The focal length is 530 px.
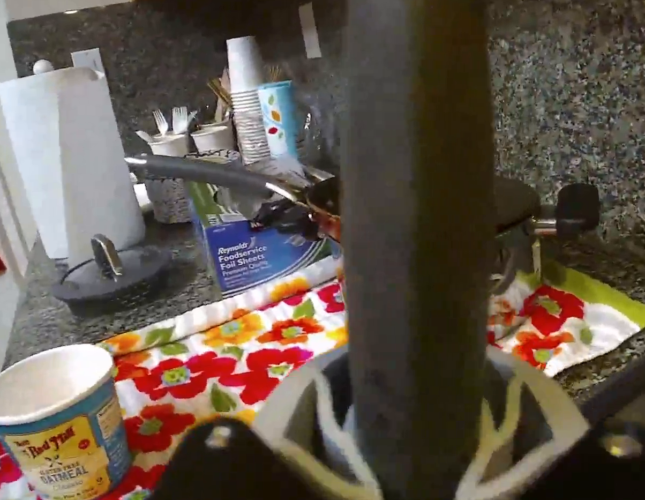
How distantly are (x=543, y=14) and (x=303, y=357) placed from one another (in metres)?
0.430

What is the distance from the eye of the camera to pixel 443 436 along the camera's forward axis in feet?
0.247

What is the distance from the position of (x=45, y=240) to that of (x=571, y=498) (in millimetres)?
930

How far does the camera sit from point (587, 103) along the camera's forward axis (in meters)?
0.492

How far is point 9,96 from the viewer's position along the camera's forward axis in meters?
0.780

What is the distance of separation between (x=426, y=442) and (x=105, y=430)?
1.137 ft

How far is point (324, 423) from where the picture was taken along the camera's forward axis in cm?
9.0

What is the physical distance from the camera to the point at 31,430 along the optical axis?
33.6 centimetres

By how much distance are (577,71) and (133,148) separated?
3.877 feet

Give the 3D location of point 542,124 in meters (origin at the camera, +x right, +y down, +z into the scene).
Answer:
(0.250, -0.142, 0.561)

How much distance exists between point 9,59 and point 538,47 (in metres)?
1.295

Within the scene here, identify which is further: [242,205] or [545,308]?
[242,205]

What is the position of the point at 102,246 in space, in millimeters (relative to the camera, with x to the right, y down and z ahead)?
(-273, -3, 672)

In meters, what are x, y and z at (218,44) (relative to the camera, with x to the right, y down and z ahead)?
(-0.295, -0.555, 1.416)

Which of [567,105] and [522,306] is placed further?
[567,105]

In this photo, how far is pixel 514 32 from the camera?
0.555 metres

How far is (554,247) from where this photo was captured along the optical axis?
0.572 metres

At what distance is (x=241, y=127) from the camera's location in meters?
1.085

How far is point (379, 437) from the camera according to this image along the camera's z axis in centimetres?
7.8

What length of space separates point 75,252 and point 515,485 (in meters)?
0.818

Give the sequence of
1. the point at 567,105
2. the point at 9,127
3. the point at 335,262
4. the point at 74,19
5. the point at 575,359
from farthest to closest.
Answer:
the point at 74,19
the point at 9,127
the point at 335,262
the point at 567,105
the point at 575,359

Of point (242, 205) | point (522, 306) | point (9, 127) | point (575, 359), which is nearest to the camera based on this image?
point (575, 359)
